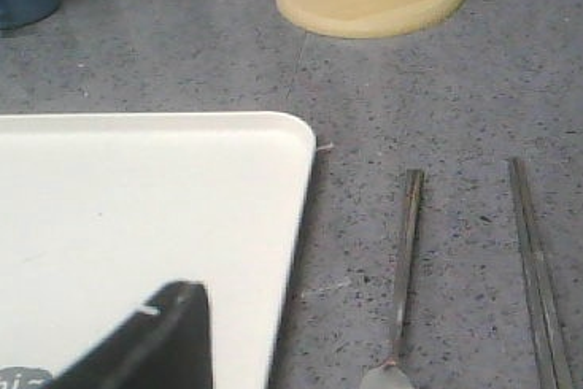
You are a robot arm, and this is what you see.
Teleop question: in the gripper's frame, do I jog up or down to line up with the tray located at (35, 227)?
down

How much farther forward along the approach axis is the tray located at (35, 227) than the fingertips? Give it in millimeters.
271

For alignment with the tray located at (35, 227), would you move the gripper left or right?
left

